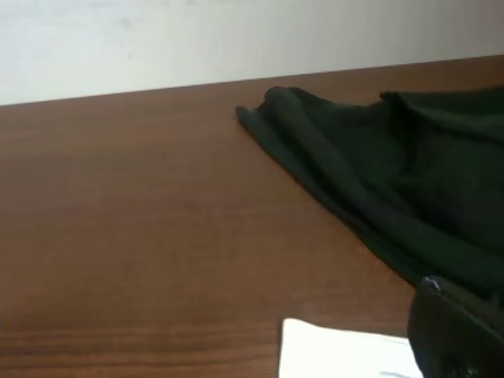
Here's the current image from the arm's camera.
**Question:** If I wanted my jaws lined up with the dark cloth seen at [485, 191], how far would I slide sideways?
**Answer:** right 19.4 centimeters

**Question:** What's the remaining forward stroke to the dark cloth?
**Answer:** approximately 19.0 centimeters

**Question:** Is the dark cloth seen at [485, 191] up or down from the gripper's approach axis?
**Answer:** down

